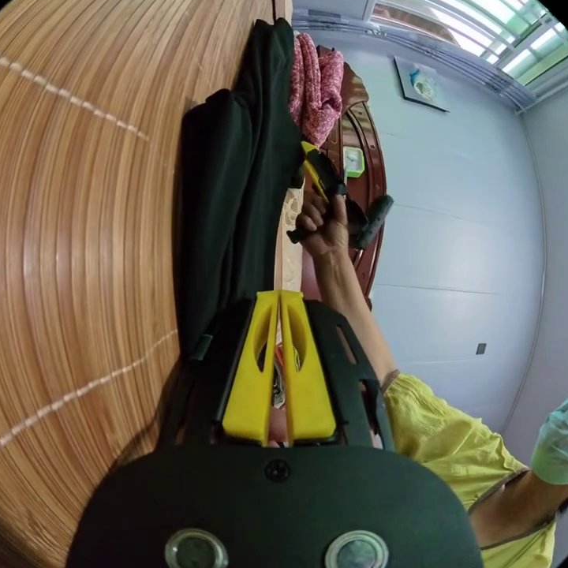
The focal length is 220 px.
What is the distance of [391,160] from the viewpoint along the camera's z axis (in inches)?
69.02

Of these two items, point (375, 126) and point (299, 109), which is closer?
point (299, 109)

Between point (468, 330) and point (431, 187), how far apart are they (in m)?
1.535

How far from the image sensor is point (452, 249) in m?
1.810

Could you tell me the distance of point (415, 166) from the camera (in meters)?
1.752

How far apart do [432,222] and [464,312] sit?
99.7 centimetres

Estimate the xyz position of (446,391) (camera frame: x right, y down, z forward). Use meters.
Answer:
(1.882, 1.196, 1.973)

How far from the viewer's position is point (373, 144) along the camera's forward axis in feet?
5.510

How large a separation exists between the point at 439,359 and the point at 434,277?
2.881 feet

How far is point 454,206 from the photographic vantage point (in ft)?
5.813

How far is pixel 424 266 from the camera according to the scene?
1833 millimetres

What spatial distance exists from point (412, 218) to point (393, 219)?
20.2 centimetres

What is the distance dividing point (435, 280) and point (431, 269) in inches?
4.40

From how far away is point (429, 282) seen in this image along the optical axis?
1.846 meters

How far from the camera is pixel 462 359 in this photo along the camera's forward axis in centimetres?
193.2

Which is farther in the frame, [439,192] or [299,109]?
[439,192]

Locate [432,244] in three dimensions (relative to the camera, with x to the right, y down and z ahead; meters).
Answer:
(1.387, -0.380, 1.811)

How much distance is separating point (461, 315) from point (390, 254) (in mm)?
1081

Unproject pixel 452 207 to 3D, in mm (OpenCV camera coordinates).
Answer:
(1658, -777, 1773)

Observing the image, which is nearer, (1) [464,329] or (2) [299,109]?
(2) [299,109]

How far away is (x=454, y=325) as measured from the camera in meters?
1.888
